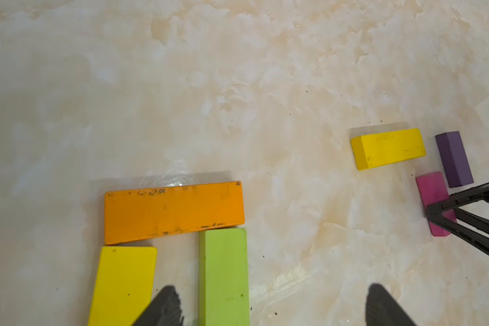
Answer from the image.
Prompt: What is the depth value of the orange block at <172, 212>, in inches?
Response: 7.6 inches

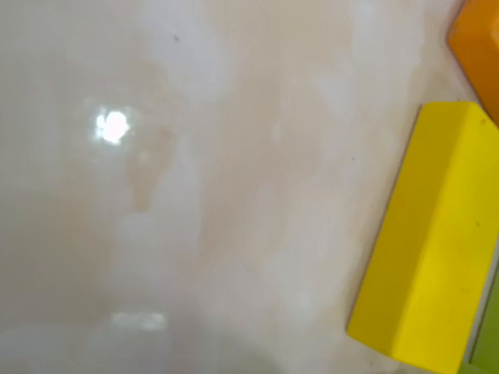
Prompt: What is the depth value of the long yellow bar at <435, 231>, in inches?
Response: 4.0 inches

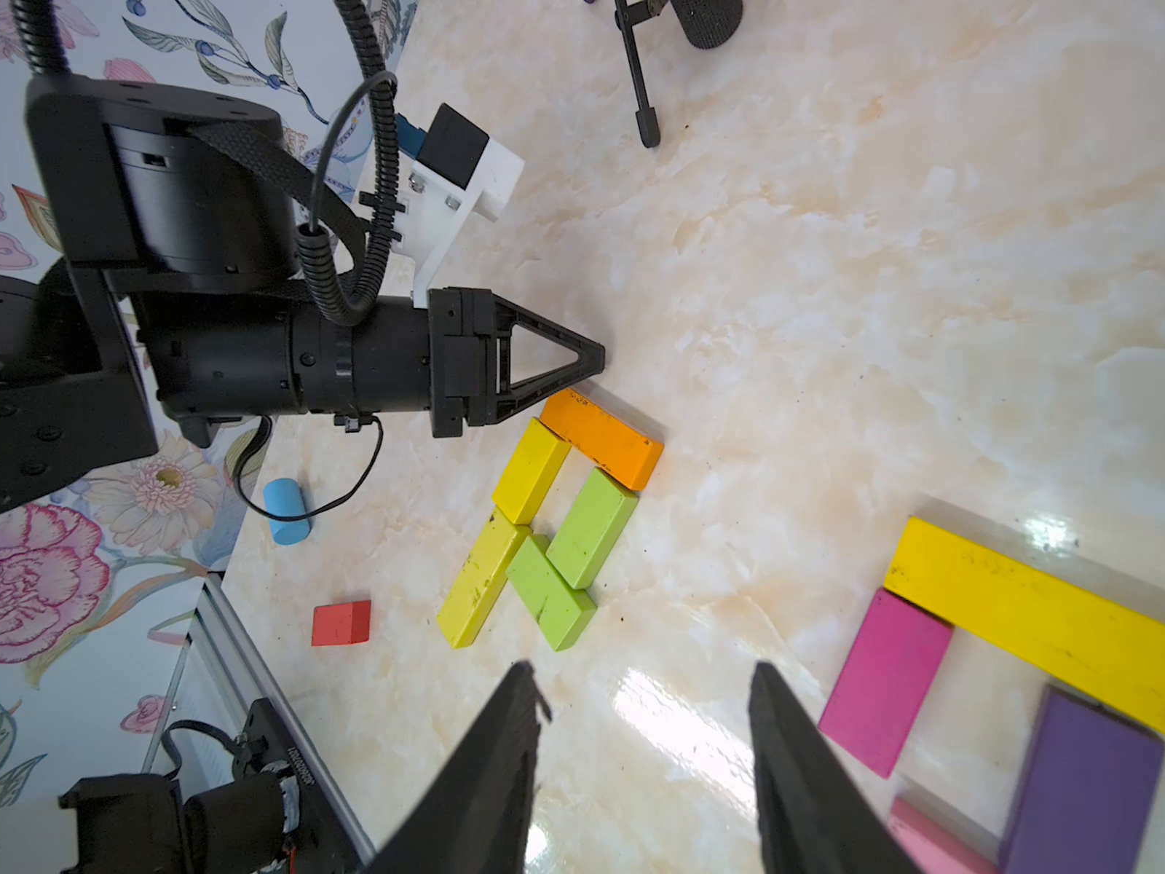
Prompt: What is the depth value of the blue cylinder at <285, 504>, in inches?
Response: 18.7 inches

